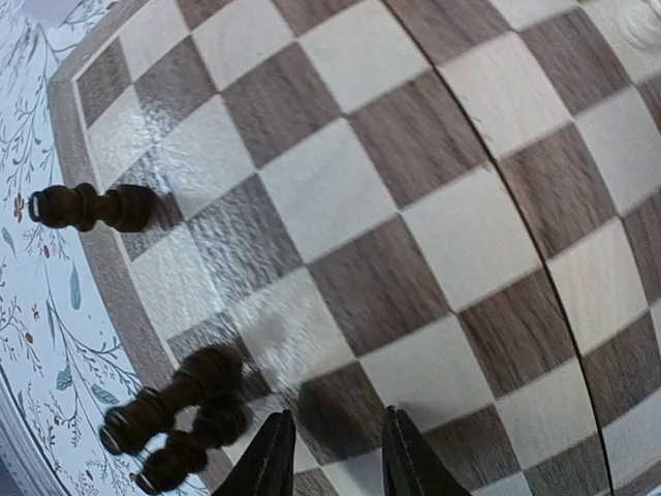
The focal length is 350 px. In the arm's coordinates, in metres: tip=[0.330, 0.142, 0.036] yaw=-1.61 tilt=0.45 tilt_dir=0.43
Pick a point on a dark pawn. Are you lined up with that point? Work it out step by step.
Dark pawn: pixel (58, 207)
Spot straight below the gripper: (340, 417)
Gap right in the image: about -0.069 m
Gap up in the image: about 0.065 m
Image right, in the arm's axes = (cos(yaw), sin(yaw)) = (cos(-1.61), sin(-1.61)) = (-0.039, -0.999)
Image up, in the arm's axes = (-sin(yaw), cos(yaw)) = (0.999, -0.039)
Move = gap right * image right + gap up * image up = -0.069 * (-0.039, -0.999) + 0.065 * (0.999, -0.039) = (0.068, 0.066) m
Target = tip + move = (0.330, 0.142) + (0.068, 0.066) = (0.398, 0.208) m
Distance to move = sqrt(0.068^2 + 0.066^2) = 0.095 m
Lined up (within 0.02 m)? 0.095 >= 0.02, so no
